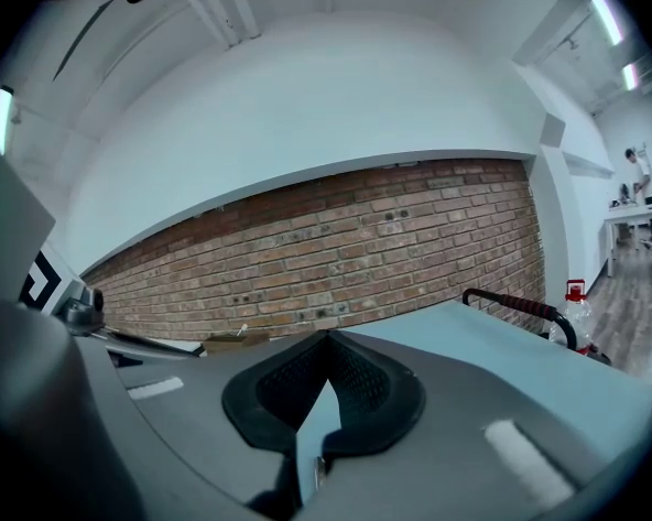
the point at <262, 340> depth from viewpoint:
22.7 in.
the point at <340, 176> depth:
26.6 in.
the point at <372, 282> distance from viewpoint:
27.1 in.
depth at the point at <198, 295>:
29.3 in.
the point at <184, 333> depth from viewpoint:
30.0 in.
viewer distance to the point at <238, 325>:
28.9 in.
